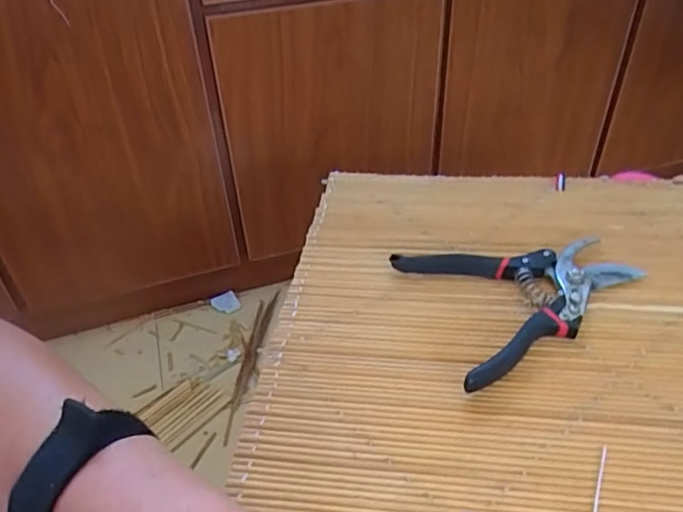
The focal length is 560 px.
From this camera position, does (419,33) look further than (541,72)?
No

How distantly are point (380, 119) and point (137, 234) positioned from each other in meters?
0.448

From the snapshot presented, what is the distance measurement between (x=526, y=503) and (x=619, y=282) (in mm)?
214

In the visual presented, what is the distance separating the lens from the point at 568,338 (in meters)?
0.416

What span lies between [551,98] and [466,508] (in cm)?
92.3

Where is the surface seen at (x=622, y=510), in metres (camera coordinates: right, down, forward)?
(0.160, 0.145, 0.321)

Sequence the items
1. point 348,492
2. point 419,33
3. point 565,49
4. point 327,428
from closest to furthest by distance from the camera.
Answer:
point 348,492
point 327,428
point 419,33
point 565,49

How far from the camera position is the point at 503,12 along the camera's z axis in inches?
36.84

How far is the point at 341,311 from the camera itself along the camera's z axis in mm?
453

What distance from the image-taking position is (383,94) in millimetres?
947

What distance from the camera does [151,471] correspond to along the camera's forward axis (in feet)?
0.806

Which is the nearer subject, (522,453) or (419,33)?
(522,453)

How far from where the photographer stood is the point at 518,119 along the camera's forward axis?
107.2cm

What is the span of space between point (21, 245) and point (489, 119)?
82.3 centimetres

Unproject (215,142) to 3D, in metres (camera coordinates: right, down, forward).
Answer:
(-0.195, -0.175, 0.873)

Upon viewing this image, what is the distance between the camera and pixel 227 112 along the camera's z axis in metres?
0.877

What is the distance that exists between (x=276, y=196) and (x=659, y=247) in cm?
64.8

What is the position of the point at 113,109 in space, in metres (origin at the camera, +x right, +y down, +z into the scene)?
(-0.306, -0.196, 0.758)

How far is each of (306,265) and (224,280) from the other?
57.4 centimetres

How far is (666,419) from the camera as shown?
366mm

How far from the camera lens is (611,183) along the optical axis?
22.32 inches

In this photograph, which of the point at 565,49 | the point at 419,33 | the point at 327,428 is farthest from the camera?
the point at 565,49
